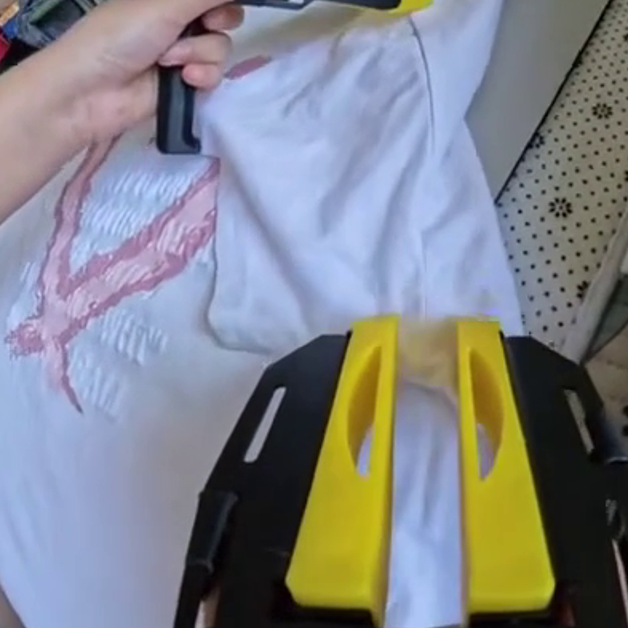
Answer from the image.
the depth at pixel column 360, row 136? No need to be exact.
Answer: Approx. 0.49 m.
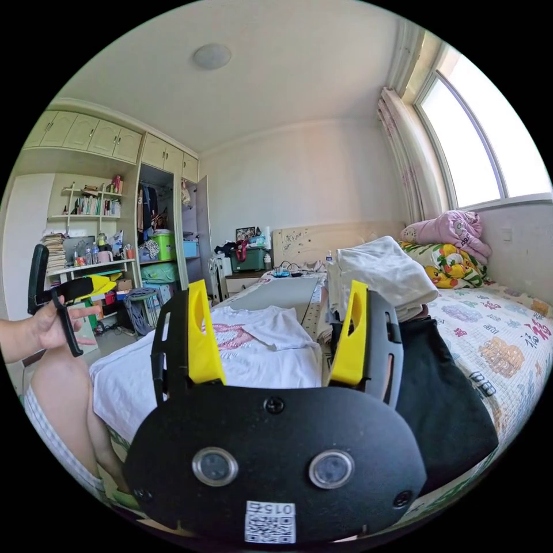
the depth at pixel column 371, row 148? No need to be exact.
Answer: Approx. 3.65 m.
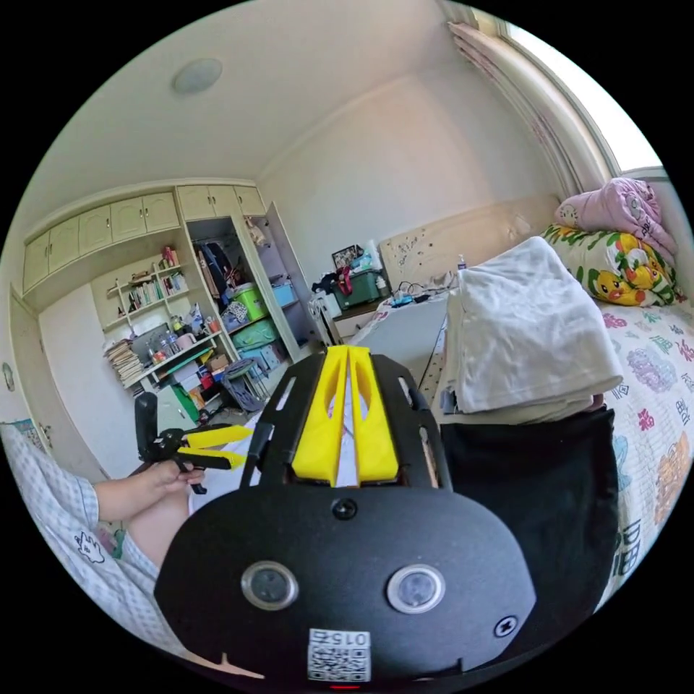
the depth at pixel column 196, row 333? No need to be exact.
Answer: Approx. 4.01 m.
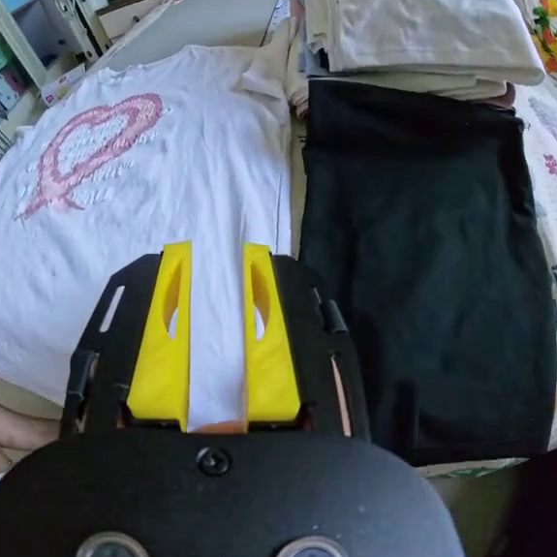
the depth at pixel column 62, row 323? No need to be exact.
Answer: Approx. 0.47 m.
